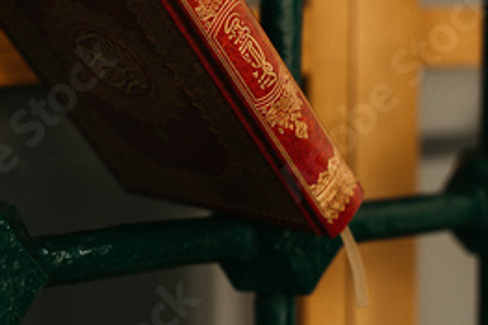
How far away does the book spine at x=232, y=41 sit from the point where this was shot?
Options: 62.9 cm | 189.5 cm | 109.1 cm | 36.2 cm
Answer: 62.9 cm
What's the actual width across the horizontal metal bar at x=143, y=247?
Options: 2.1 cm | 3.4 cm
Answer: 2.1 cm
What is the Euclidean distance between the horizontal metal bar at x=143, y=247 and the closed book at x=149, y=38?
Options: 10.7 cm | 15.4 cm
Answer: 10.7 cm
